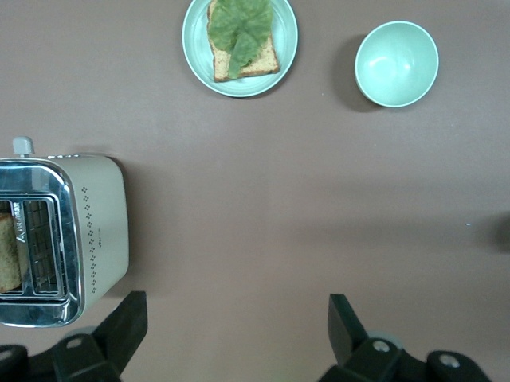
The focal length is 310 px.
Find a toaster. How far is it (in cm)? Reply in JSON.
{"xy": [64, 240], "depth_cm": 43.4}
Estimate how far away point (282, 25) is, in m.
0.539
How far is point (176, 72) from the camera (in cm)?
56.3
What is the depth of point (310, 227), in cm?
60.3
